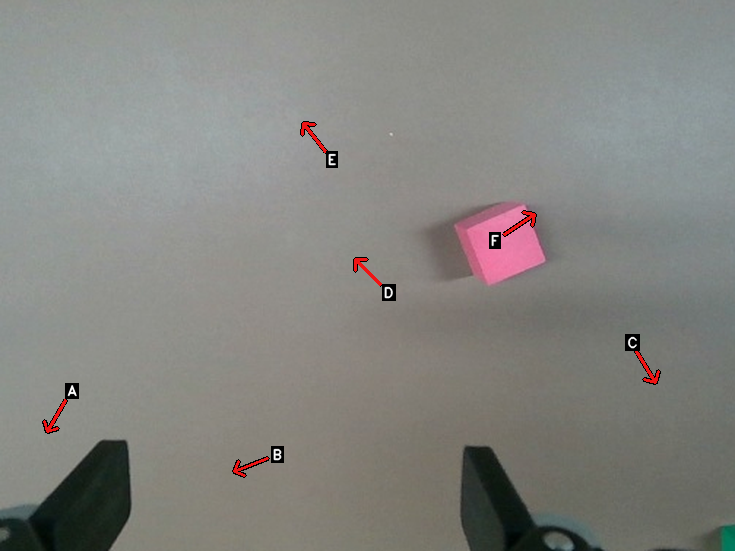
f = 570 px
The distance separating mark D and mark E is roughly 5.9 inches.
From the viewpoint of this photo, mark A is 24.4 inches away.
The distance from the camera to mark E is 22.5 inches.
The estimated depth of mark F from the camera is 23.5 inches.
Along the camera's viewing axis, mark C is 25.0 inches out.
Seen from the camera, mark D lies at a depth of 23.6 inches.
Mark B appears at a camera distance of 25.0 inches.
